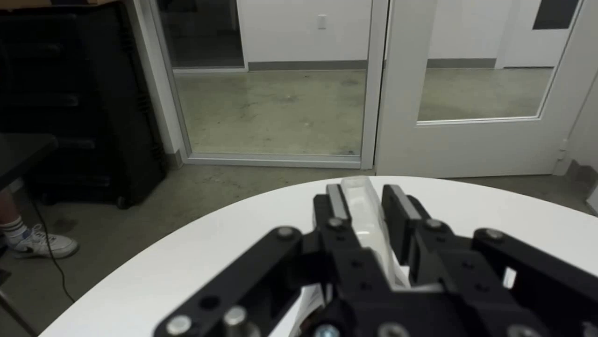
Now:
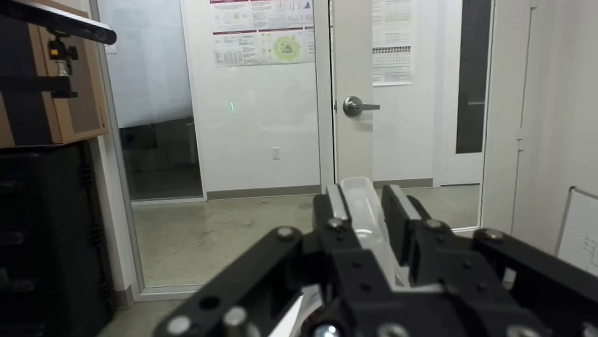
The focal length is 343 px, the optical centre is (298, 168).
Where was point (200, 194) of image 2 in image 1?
[241, 65]
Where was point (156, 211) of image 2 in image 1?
[199, 80]
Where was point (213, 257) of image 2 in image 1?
[254, 129]
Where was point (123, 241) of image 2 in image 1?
[169, 108]
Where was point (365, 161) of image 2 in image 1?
[421, 37]
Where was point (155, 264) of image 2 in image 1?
[200, 132]
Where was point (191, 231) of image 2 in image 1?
[233, 102]
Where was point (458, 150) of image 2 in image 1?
[536, 26]
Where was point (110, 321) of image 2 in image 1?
[165, 179]
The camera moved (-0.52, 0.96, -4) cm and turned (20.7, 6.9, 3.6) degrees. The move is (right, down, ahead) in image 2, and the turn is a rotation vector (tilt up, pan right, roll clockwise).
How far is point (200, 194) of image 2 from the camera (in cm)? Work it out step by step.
Same point in image 1: (241, 65)
Lens distortion: small
Corrected for the turn = (241, 65) rotated by (-20.7, -6.9, -3.6) degrees = (198, 196)
Shift in x = 198 - 200 = -2 px, too small to triangulate
Depth: about 317.2 cm
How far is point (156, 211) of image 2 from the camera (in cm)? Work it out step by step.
Same point in image 1: (199, 80)
Lens distortion: small
Corrected for the turn = (199, 80) rotated by (-20.7, -6.9, -3.6) degrees = (153, 213)
Shift in x = 153 - 156 = -3 px, too small to triangulate
Depth: about 312.9 cm
